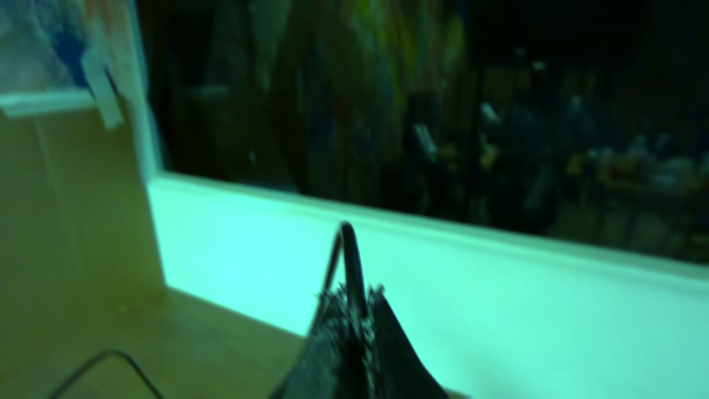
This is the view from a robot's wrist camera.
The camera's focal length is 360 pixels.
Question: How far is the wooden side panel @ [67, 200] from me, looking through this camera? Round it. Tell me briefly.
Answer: I'd estimate 86 centimetres.

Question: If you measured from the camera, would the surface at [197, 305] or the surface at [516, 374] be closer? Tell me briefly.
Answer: The surface at [516, 374] is closer.

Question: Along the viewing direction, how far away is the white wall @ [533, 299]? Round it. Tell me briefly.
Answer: Depth: 65 centimetres.

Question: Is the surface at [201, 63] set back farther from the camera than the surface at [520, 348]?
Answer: yes

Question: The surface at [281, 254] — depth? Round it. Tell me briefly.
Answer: 89 centimetres from the camera.

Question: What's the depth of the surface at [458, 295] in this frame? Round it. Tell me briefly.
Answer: It's about 71 centimetres away.

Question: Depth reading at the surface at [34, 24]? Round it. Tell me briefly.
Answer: It's about 79 centimetres away.

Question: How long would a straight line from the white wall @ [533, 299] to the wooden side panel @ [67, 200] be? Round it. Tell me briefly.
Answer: About 106 centimetres.

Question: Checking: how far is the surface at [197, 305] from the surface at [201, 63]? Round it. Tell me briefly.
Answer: Straight line: 69 centimetres.

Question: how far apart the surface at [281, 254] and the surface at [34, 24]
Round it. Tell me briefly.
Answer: They're about 75 centimetres apart.

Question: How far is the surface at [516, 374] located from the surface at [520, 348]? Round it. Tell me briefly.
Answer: ~7 centimetres

